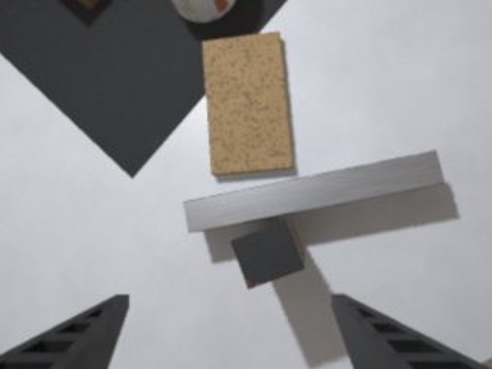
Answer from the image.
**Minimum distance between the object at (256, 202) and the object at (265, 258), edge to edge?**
5mm

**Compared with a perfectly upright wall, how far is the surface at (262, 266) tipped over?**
90 deg

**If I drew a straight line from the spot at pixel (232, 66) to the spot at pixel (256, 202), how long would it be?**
145mm

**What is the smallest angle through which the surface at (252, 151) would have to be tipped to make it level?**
0 deg

